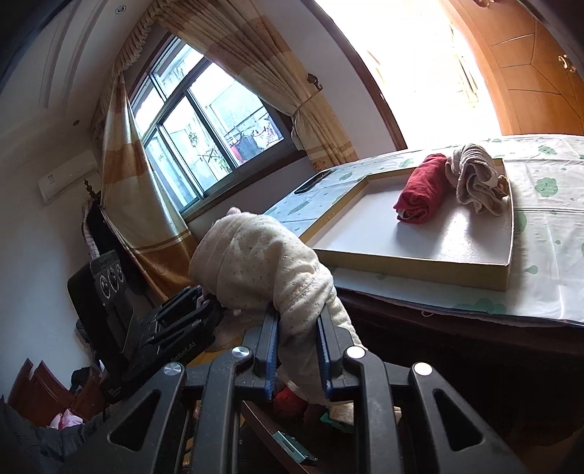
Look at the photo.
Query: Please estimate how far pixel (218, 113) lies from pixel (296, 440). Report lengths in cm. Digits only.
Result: 208.3
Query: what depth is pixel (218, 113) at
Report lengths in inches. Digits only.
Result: 62.7
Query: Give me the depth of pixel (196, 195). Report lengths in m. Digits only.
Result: 2.196
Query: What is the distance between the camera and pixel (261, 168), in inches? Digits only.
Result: 60.2
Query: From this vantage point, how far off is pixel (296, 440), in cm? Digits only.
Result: 22.7
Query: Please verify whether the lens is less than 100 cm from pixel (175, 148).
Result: no
